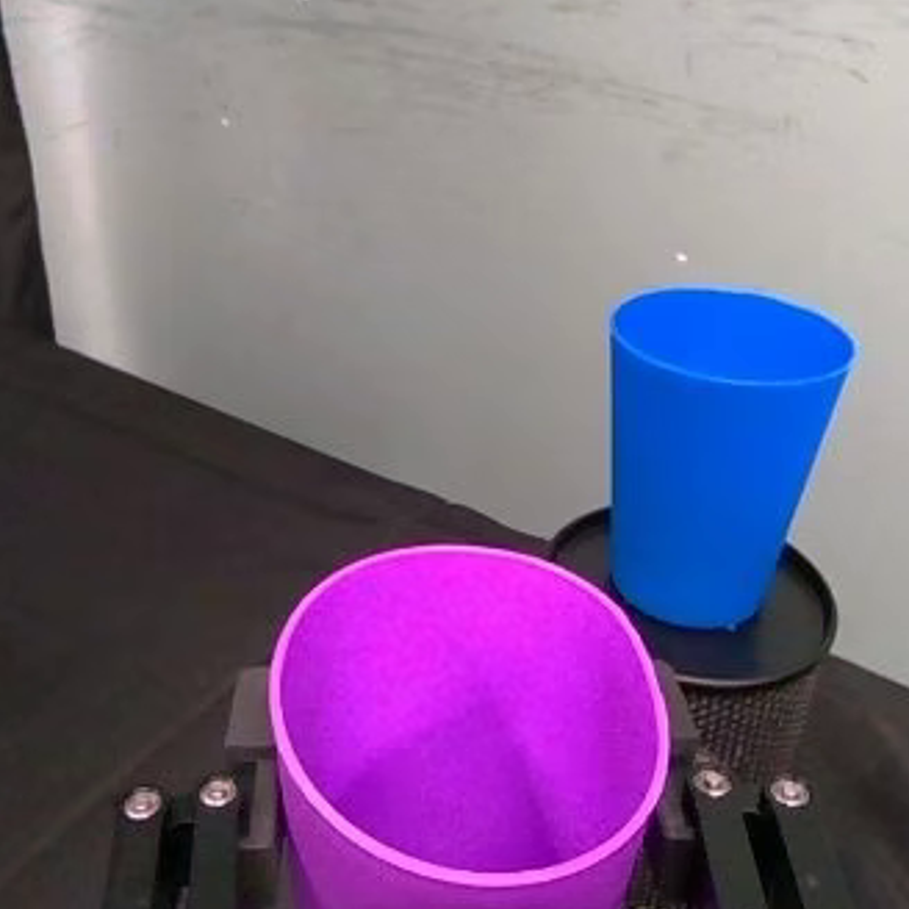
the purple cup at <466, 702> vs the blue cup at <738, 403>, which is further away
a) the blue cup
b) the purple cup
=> a)
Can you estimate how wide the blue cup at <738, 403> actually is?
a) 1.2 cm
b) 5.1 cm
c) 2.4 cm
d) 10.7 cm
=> b)
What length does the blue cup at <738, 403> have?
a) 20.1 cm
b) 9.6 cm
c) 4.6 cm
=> b)
